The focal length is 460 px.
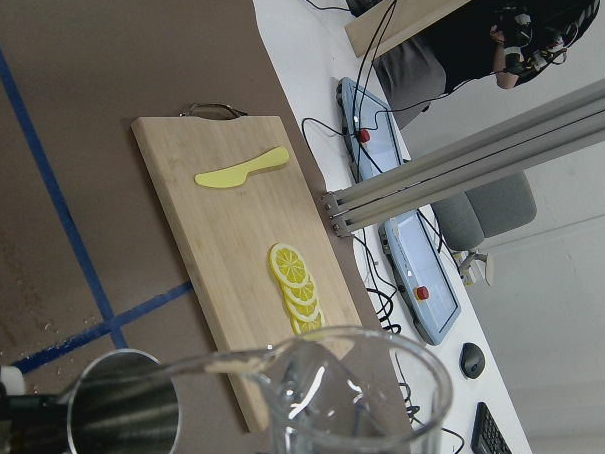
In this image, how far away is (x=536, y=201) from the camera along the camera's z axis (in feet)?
7.555

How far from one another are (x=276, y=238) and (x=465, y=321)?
0.886 m

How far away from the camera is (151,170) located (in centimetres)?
45.4

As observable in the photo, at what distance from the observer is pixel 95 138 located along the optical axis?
42.6 centimetres

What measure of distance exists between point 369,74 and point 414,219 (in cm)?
43.9

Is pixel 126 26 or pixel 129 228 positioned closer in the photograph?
pixel 129 228

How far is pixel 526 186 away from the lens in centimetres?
195.2

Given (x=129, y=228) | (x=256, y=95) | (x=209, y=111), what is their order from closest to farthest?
1. (x=129, y=228)
2. (x=209, y=111)
3. (x=256, y=95)

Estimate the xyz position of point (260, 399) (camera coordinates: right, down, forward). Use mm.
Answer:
(-42, 172, 460)

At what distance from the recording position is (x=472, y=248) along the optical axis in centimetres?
210.5

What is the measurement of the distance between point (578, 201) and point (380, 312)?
5.853ft

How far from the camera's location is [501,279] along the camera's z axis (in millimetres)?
2501

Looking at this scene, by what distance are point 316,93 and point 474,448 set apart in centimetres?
88.1

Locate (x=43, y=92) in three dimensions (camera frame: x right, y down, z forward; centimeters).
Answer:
(-22.4, -11.6, 40.1)

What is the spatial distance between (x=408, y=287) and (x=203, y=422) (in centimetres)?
65.9

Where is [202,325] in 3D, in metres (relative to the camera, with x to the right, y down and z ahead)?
(-0.098, 0.096, 0.452)

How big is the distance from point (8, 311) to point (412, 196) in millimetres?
460

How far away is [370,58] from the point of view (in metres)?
1.287

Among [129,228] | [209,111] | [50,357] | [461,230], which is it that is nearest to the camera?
[50,357]

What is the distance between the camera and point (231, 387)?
17.98 inches

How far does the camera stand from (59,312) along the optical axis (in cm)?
35.4

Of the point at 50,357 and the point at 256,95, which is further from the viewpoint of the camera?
the point at 256,95
